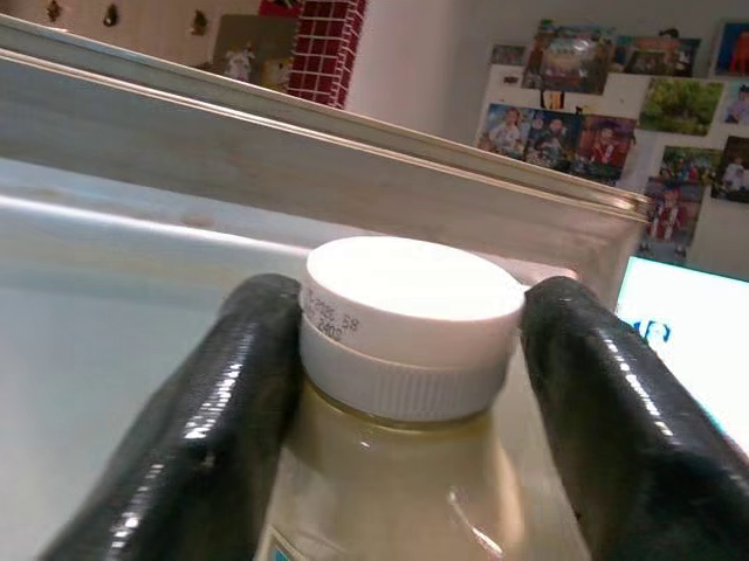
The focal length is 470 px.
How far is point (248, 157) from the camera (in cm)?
14.1
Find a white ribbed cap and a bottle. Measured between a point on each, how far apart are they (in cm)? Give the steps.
White ribbed cap: pixel (410, 324), depth ~ 6.7 cm
Bottle: pixel (396, 470), depth ~ 7.4 cm
Difference in the image plane ~ 2.4 cm
Depth difference = 7.4 - 6.7 = 0.7 cm
Distance = sqrt(difference in the image plane**2 + depth difference**2) = sqrt(2.4**2 + 0.7**2) = 2.5 cm
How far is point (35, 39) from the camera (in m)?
0.120
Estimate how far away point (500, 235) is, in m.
0.177
